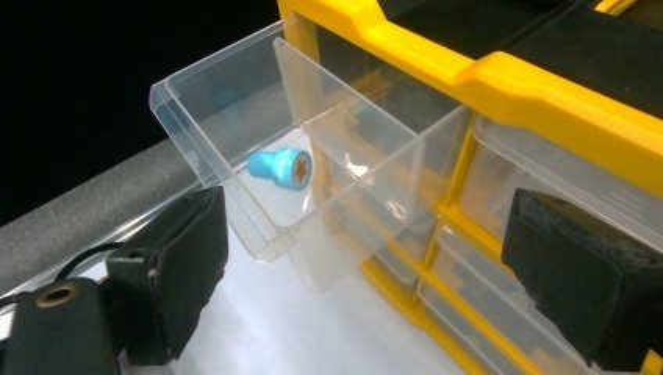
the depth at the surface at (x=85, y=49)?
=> 969 millimetres
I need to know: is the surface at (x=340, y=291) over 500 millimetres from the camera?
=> No
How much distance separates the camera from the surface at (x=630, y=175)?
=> 105 millimetres
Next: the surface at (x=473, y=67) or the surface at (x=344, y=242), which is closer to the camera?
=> The surface at (x=473, y=67)
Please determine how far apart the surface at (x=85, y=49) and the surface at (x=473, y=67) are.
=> 1187 millimetres
